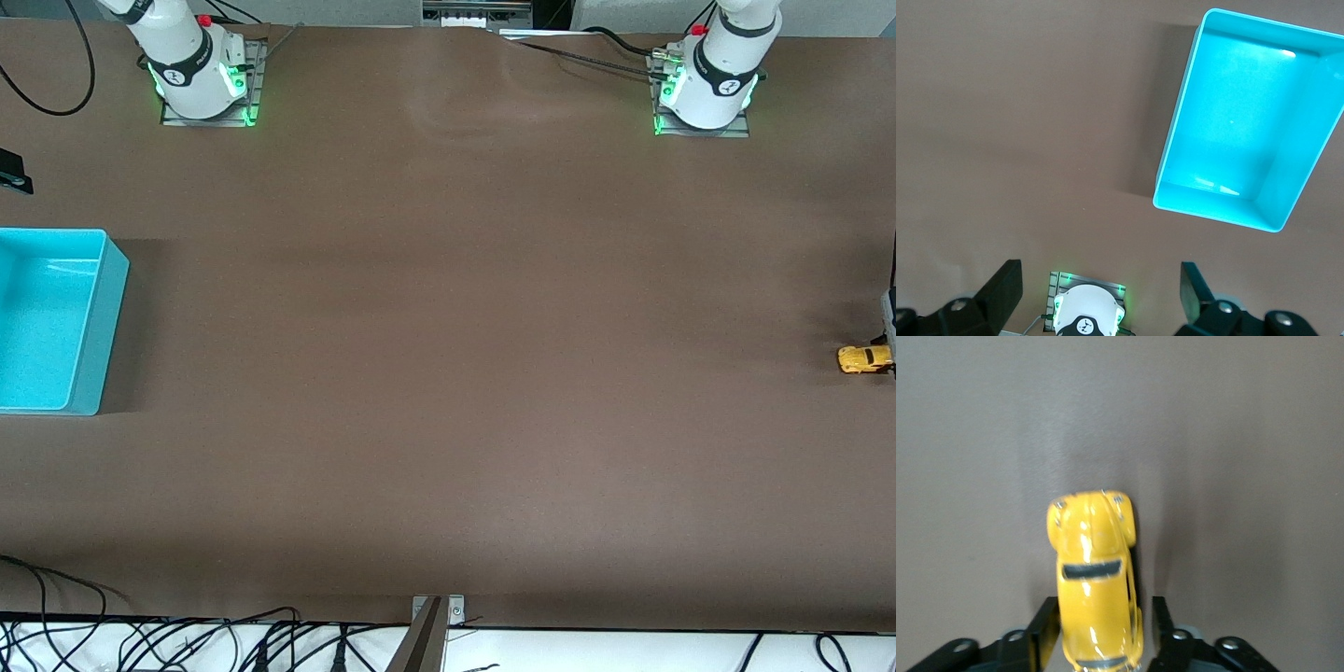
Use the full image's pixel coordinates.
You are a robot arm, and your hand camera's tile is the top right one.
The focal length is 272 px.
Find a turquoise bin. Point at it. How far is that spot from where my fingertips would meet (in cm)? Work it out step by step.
Where the fingertips would meet: at (1103, 267), depth: about 16.4 cm
Turquoise bin: at (1176, 161), depth: about 55.8 cm
Ahead = object depth - fingertip depth = 55.8 - 16.4 = 39.4 cm
Right of the fingertips: about 12.3 cm
Down from the fingertips: about -7.6 cm
Total distance = sqrt(ahead^2 + right^2 + down^2) = sqrt(39.4^2 + 12.3^2 + (-7.6)^2) = 42.0 cm
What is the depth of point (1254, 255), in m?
0.631
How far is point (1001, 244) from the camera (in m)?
0.675
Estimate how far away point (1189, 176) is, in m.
0.567
